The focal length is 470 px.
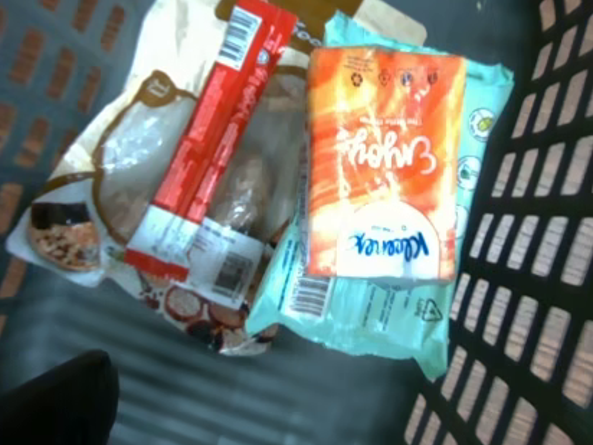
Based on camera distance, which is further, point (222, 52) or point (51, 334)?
point (51, 334)

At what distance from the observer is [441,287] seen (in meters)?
0.177

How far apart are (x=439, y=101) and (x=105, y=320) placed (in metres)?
0.240

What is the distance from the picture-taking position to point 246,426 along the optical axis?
293 millimetres

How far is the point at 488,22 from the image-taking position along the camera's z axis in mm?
279

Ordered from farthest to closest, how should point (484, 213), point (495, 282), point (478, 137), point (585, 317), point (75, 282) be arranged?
1. point (75, 282)
2. point (484, 213)
3. point (495, 282)
4. point (478, 137)
5. point (585, 317)

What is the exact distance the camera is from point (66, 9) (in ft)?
0.785

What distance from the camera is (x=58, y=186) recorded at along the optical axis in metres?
0.272

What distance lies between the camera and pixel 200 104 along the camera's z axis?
26.1 cm

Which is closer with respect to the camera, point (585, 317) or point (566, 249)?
point (585, 317)

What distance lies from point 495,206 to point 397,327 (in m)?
0.110

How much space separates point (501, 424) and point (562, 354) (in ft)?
0.139

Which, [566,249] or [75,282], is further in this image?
[75,282]

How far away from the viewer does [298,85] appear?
26.8cm

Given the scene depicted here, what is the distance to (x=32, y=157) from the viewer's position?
10.05 inches

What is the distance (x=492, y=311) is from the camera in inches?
8.40

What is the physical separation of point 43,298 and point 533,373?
26.7 centimetres

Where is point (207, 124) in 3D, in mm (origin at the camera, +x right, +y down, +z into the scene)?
(-47, -53, 261)

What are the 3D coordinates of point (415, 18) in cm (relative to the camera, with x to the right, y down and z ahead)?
(7.5, -12.9, 28.4)

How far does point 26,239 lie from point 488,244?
243mm

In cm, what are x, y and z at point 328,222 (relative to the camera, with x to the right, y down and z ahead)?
(1.1, 0.0, 15.5)

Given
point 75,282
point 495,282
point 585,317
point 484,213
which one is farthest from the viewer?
point 75,282
